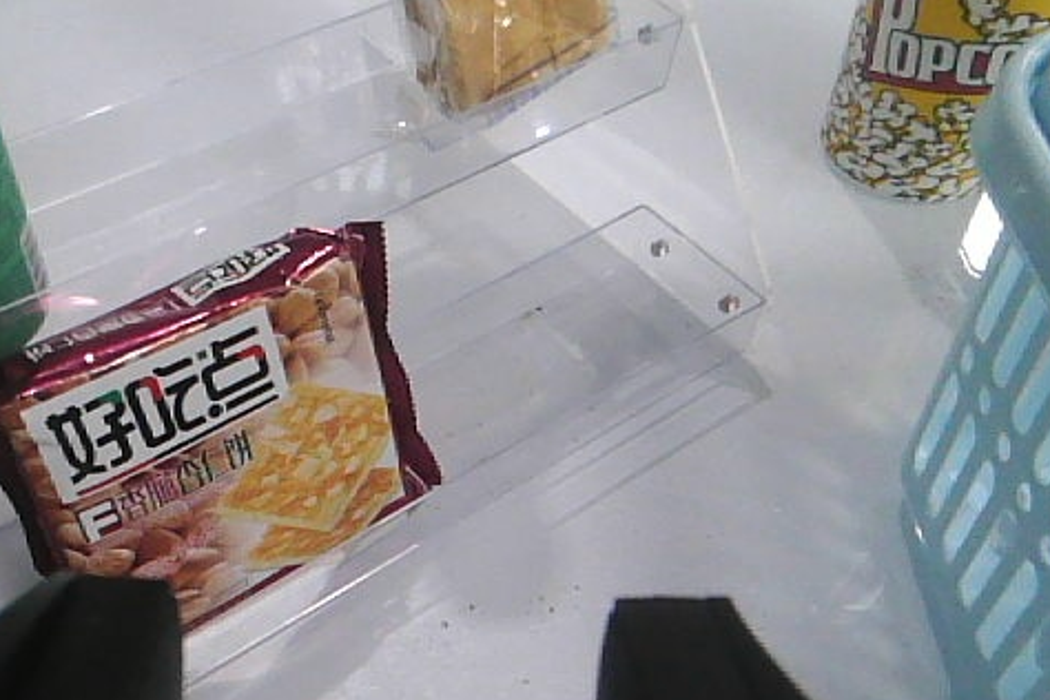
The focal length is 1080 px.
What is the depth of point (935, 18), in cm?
48.7
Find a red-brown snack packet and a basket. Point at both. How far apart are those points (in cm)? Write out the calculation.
Red-brown snack packet: at (211, 435), depth ≈ 34.7 cm
Basket: at (1009, 464), depth ≈ 34.6 cm
Offset in the image plane ≈ 25.3 cm
Depth offset = 34.7 − 34.6 = 0.1 cm
Total distance = √(offset in the image plane² + depth offset²) = √(25.3² + 0.1²) = 25.3 cm
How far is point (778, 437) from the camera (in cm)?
46.6
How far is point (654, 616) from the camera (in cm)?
10.7
